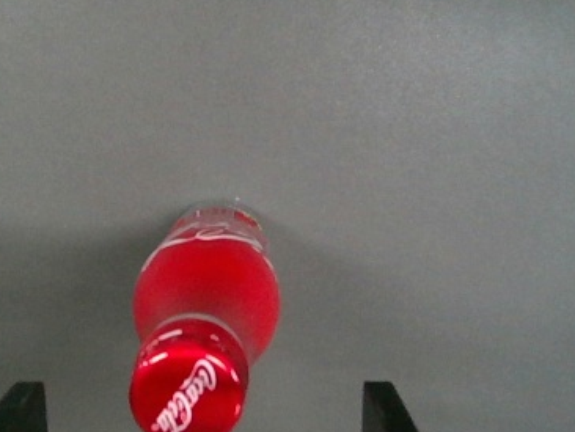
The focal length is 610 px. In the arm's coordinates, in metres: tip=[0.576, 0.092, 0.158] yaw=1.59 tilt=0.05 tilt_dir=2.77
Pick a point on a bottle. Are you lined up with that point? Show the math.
Bottle: at (205, 292)
Spot straight below the gripper: (197, 398)
Gap right in the image: about 0.001 m
Gap up in the image: about 0.022 m
Image right, in the arm's axes = (cos(yaw), sin(yaw)) = (cos(1.59), sin(1.59)) = (-0.019, 1.000)
Image up, in the arm's axes = (-sin(yaw), cos(yaw)) = (-1.000, -0.019)
Move = gap right * image right + gap up * image up = 0.001 * (-0.019, 1.000) + 0.022 * (-1.000, -0.019) = (-0.022, 0.001) m
Goal = tip + move = (0.576, 0.092) + (-0.022, 0.001) = (0.554, 0.093) m
Length of the move = sqrt((-0.022)^2 + 0.001^2) = 0.022 m
Lined up (within 0.02 m)? 0.022 >= 0.02, so no
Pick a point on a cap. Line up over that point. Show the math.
Cap: at (190, 371)
Spot straight below the gripper: (197, 398)
Gap right in the image: about -0.001 m
Gap up in the image: about 0.013 m
Image right, in the arm's axes = (cos(yaw), sin(yaw)) = (cos(1.59), sin(1.59)) = (-0.019, 1.000)
Image up, in the arm's axes = (-sin(yaw), cos(yaw)) = (-1.000, -0.019)
Move = gap right * image right + gap up * image up = -0.001 * (-0.019, 1.000) + 0.013 * (-1.000, -0.019) = (-0.013, -0.001) m
Goal = tip + move = (0.576, 0.092) + (-0.013, -0.001) = (0.563, 0.091) m
Length of the move = sqrt((-0.013)^2 + (-0.001)^2) = 0.013 m
Lined up before moving (within 0.02 m)? 0.013 < 0.02, so yes
